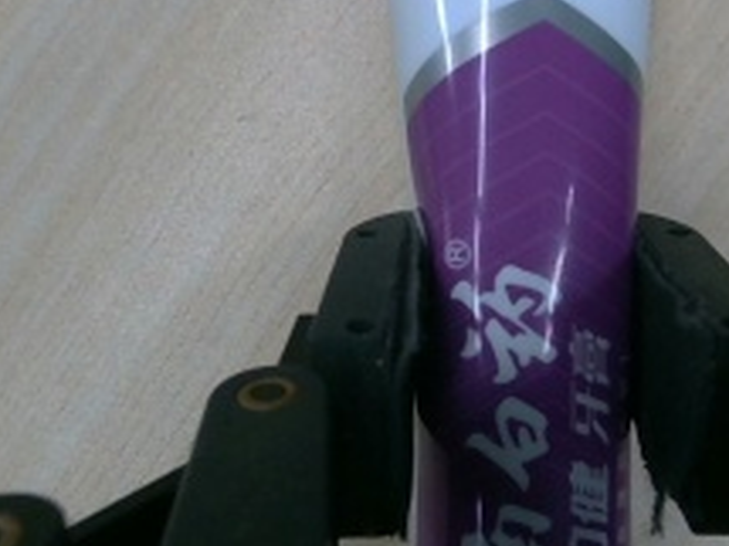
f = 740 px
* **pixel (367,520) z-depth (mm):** 77
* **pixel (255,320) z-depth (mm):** 117
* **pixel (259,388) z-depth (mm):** 72
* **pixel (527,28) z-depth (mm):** 83
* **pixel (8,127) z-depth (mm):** 120
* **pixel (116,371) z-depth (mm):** 120
